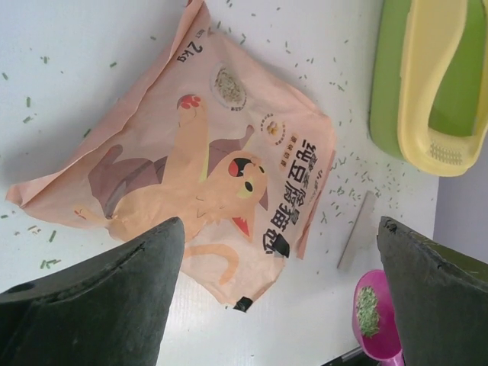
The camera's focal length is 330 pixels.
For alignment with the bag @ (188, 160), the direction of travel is left.
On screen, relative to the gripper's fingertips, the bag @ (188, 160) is higher.
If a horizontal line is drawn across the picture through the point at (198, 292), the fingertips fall above it.
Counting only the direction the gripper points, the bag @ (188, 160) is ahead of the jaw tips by 129 millimeters.
